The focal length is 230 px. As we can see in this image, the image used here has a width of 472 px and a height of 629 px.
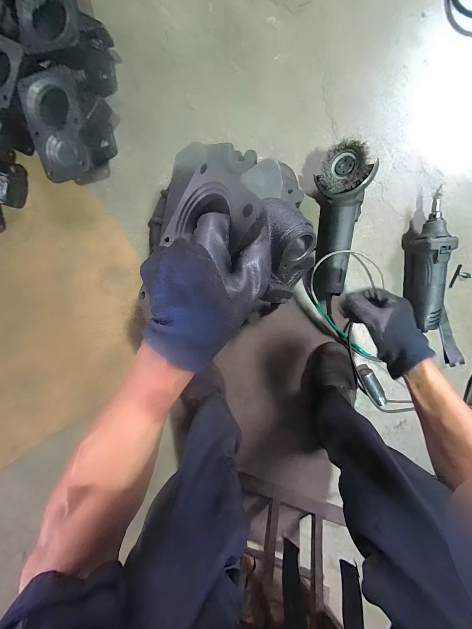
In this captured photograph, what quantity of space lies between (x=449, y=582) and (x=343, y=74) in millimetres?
785

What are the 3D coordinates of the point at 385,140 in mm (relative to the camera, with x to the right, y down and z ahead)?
(322, -377, 505)

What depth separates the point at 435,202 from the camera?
0.477 meters

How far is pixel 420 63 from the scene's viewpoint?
487mm

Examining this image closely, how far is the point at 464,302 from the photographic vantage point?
0.535m

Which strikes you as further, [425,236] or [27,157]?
[27,157]

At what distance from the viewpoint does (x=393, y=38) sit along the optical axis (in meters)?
0.481

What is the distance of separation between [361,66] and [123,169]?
0.570 metres

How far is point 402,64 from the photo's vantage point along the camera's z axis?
49.0cm

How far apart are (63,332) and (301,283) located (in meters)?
0.642

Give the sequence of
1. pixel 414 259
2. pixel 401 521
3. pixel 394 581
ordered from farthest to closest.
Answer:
pixel 414 259
pixel 401 521
pixel 394 581

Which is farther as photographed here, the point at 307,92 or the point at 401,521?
the point at 307,92

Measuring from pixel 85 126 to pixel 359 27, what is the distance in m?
0.594

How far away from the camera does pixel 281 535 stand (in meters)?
0.658

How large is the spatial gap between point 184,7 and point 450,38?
1.865ft

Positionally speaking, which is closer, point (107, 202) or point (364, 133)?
point (364, 133)

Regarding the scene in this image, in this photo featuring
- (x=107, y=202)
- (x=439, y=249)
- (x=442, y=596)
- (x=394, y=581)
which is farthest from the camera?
(x=107, y=202)

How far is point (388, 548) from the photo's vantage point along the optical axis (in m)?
0.218

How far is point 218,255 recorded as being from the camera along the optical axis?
169 mm

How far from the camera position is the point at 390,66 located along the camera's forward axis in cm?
49.2

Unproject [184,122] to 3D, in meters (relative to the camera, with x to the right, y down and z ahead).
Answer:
(-0.117, -0.443, 0.538)

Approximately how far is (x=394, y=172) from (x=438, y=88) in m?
0.180

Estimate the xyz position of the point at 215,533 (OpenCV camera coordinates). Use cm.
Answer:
(-2.2, 23.7, 25.2)
